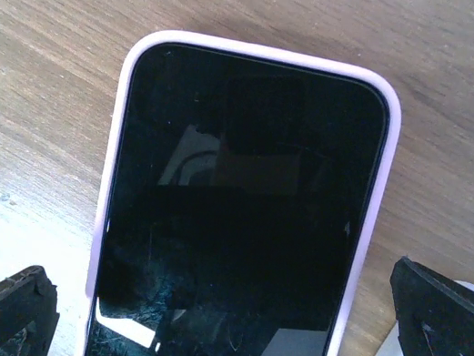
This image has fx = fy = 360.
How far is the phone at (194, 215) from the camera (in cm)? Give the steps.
Actual span ≈ 7.5 cm
Endpoints: (99, 199), (367, 246)
Span in the image = √((367 - 99)² + (246 - 199)²) = 272 px
Depth = focal length × actual span / span in the image = 360 × 7.5 / 272 = 9.9 cm
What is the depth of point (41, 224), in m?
0.116
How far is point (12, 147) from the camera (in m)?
0.114
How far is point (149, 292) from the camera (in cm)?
10.2
